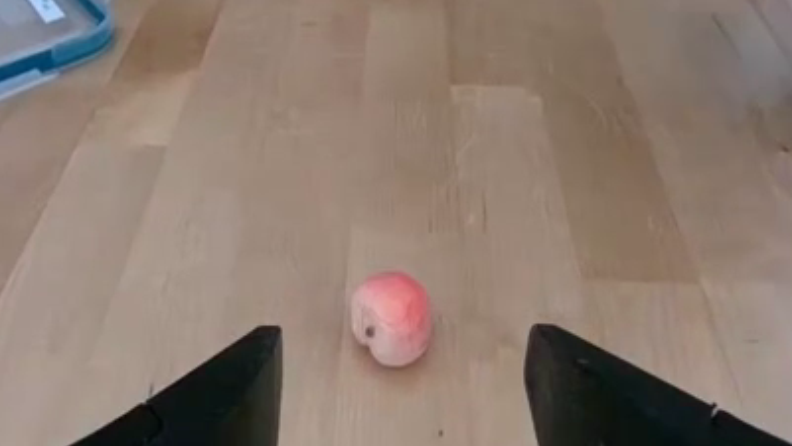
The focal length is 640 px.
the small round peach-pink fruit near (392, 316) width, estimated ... 2.9 centimetres.
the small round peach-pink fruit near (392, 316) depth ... 22.0 centimetres.
